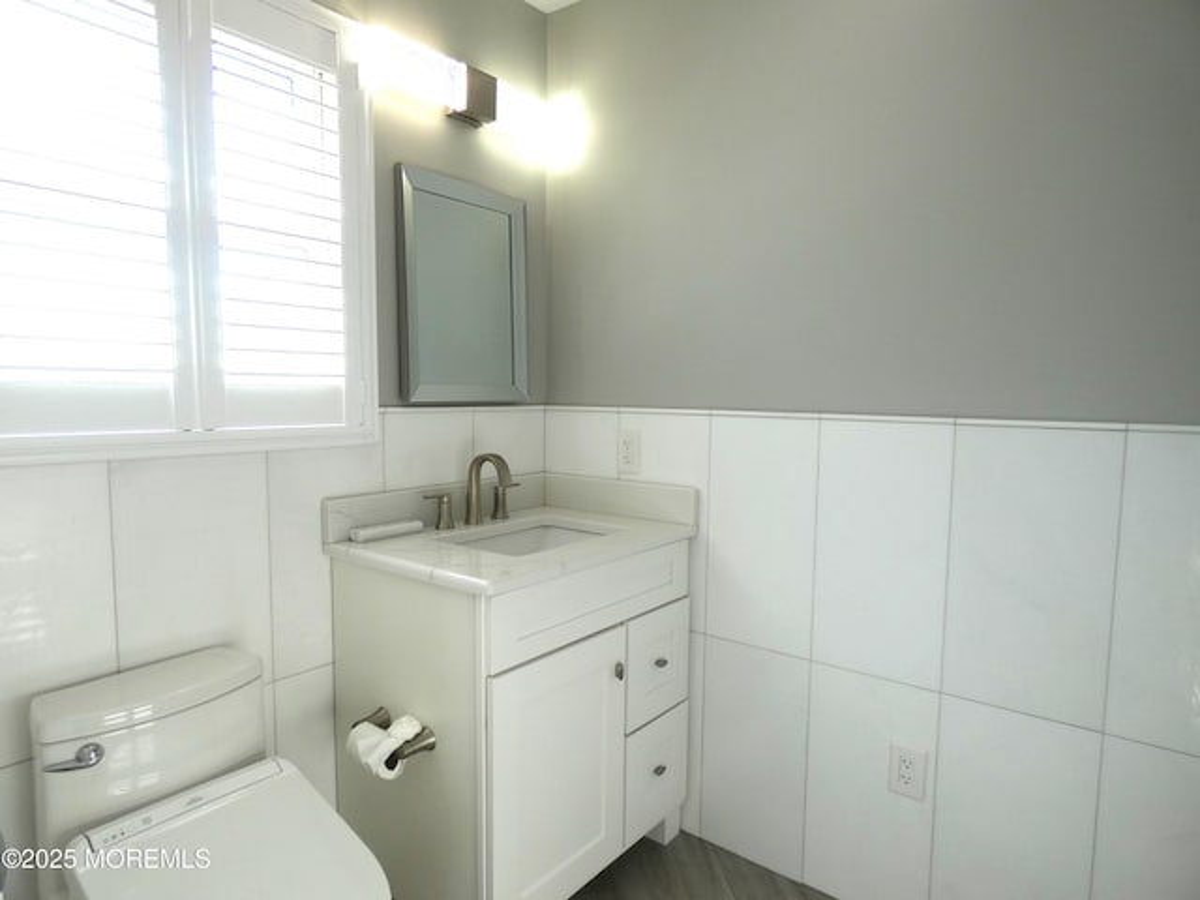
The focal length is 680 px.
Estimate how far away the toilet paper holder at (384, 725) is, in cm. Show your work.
Opposite edges: (359, 719), (434, 750)
Real size ≈ 16.2 cm
Size in the image = √((434 − 359)² + (750 − 719)²) = 81 px
Depth = focal length × real size / size in the image = 680 × 16.2 / 81 = 136.0 cm
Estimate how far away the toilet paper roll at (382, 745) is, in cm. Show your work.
Opposite edges: (348, 731), (421, 731)
Real size ≈ 14.1 cm
Size in the image = 421 − 348 = 73 px
Depth = focal length × real size / size in the image = 680 × 14.1 / 73 = 131.3 cm
